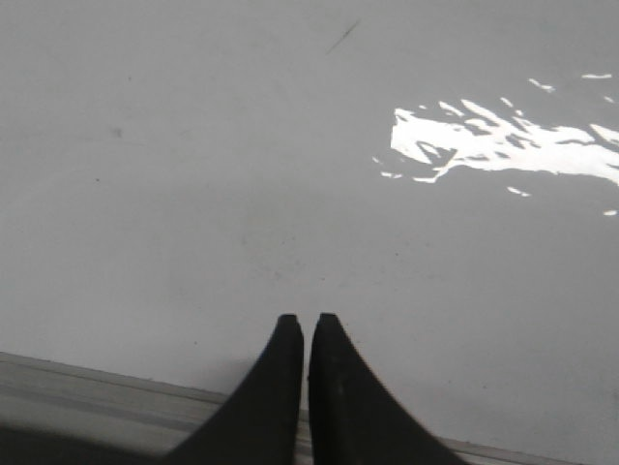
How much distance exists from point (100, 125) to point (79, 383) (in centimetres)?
8.6

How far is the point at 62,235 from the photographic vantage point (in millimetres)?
161

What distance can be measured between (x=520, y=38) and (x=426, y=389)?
12.1 centimetres

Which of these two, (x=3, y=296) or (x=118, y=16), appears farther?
(x=118, y=16)

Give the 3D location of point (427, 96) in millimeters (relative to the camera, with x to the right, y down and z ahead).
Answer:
(40, -40, 163)

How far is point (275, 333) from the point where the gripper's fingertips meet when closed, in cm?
1.9

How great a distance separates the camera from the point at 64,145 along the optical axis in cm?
16.8

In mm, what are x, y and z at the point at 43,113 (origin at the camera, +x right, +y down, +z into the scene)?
(-95, -35, 171)

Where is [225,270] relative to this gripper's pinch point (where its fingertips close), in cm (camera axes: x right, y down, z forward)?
(-2.7, -1.4, 3.8)

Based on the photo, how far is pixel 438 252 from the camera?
0.151m

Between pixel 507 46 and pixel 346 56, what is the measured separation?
55 mm

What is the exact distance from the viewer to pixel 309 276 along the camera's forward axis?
15.2cm

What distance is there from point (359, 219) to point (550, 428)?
8.1 cm

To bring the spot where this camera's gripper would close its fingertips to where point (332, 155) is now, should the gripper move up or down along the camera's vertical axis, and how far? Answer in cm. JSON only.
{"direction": "up", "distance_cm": 5.3}

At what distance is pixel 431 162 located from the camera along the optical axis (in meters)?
0.160

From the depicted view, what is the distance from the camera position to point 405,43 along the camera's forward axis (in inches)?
6.61

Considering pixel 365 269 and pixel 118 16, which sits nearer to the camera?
pixel 365 269

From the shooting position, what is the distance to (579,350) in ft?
0.465

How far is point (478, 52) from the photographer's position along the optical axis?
0.165 meters

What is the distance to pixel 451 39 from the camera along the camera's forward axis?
167 mm

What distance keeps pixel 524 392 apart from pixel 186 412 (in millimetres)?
99

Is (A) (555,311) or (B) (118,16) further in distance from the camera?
(B) (118,16)

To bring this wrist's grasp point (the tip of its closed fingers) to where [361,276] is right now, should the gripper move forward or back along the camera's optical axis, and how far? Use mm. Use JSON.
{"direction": "forward", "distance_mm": 35}

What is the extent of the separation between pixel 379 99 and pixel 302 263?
0.062 metres

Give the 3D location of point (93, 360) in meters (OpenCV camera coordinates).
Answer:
(-0.067, 0.046, 0.149)
